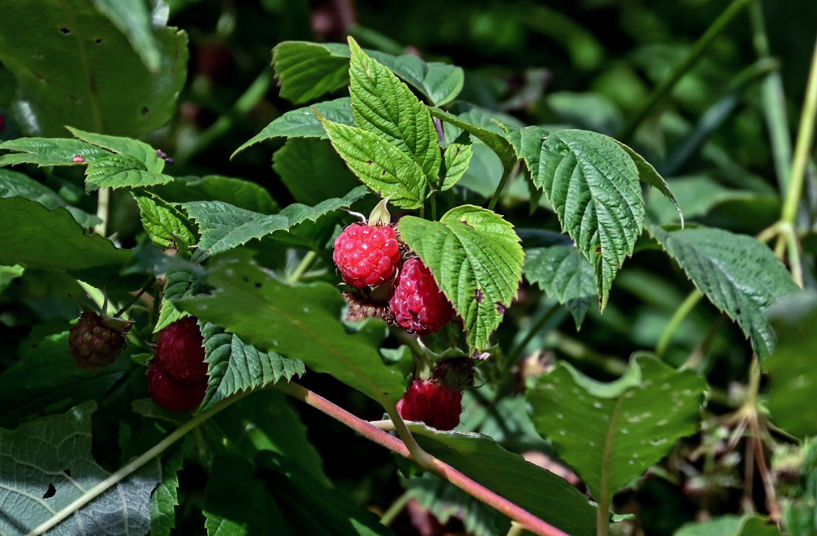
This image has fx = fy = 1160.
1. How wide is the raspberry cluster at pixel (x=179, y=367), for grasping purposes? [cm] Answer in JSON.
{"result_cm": 1.4}
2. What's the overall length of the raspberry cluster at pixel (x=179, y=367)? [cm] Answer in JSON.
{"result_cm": 2.4}
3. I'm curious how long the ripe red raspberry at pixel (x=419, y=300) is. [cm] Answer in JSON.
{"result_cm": 1.9}
